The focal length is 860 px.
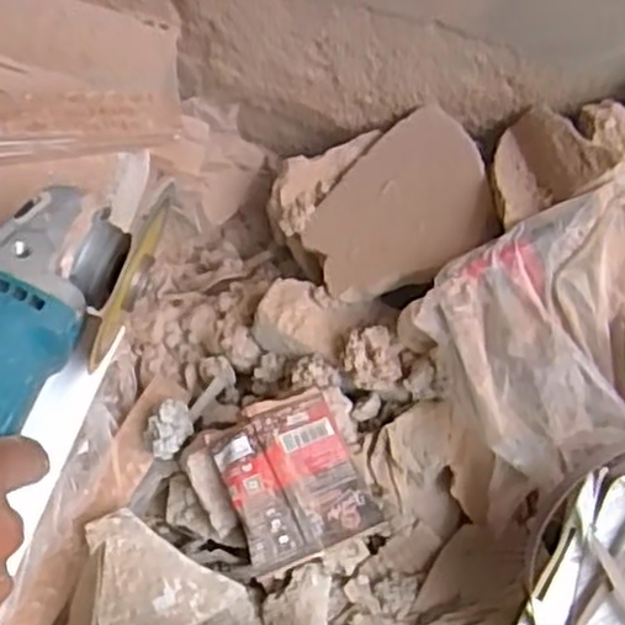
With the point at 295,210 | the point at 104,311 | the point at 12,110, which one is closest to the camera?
the point at 104,311

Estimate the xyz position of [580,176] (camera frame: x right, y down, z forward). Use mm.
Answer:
(163, -80, 546)

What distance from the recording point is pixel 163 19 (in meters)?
0.668

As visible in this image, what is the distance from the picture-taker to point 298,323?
2.006 feet

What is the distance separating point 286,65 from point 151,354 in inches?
9.43

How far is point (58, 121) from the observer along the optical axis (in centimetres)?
49.8

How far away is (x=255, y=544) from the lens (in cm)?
54.3

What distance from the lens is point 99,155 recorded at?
1.707 ft

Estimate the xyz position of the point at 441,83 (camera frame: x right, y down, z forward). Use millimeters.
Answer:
(93, -160, 653)

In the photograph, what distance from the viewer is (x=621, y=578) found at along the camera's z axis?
45.0 centimetres

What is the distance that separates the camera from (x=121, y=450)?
1.991 feet

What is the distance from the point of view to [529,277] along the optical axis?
0.537 m

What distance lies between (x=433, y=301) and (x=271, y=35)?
0.787 feet

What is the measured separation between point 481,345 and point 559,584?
0.499ft

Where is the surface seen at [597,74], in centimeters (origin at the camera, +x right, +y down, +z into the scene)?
(19.1, -15.6, 61.4)

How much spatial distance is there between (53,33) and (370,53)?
0.225 meters

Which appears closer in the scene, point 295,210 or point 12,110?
point 12,110

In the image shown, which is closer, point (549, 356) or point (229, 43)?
point (549, 356)

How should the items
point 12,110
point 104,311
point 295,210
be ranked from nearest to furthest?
1. point 104,311
2. point 12,110
3. point 295,210

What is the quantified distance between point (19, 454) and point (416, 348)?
29.7 centimetres

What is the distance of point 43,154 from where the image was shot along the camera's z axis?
20.03 inches
